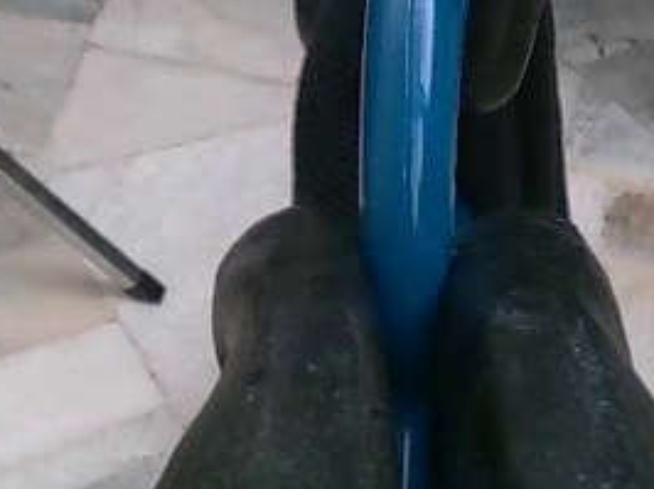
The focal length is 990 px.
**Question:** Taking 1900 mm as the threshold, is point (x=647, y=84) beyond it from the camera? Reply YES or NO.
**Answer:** NO

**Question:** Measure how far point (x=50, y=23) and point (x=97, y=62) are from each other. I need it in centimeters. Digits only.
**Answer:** 10.9

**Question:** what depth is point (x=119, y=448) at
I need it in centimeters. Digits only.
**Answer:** 90.3

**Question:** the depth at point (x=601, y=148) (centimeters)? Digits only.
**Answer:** 113.0

